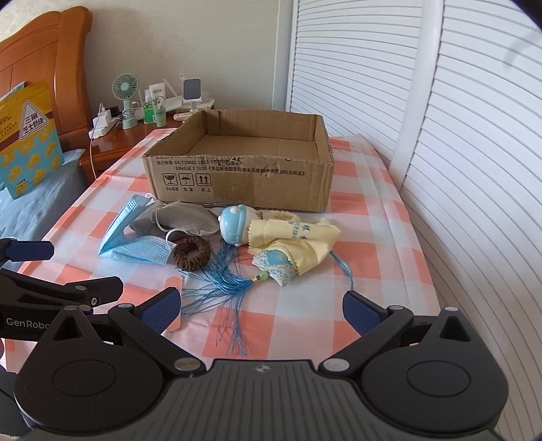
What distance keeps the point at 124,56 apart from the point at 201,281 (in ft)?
3.41

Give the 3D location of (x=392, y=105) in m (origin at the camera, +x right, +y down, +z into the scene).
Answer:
(0.290, -0.283, 0.459)

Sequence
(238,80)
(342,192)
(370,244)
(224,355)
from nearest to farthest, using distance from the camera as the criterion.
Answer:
(224,355), (370,244), (342,192), (238,80)

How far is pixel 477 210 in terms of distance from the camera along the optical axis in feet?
0.92

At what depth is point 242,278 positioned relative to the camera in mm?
258

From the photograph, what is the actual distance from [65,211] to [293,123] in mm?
651

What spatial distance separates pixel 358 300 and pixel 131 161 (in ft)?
1.64

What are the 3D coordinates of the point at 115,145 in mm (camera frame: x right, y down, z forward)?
(-468, -276, 671)

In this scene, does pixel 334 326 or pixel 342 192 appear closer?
pixel 334 326

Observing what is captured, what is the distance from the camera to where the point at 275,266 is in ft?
0.84

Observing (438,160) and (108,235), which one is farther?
(438,160)

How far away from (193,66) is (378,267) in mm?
1039

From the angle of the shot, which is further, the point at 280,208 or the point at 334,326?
the point at 280,208

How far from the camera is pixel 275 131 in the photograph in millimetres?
505

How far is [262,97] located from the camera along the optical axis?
3.431ft

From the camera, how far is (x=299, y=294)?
0.806 feet

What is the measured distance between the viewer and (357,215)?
1.112ft

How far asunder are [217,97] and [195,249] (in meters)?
0.95

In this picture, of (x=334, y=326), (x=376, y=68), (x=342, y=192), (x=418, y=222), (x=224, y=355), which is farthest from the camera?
(x=376, y=68)

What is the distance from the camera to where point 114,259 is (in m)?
0.25

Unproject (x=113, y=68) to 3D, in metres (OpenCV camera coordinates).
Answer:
(-0.623, -0.682, 0.750)

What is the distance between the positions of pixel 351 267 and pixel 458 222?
232 mm

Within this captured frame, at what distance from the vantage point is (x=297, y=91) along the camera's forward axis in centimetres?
93.4
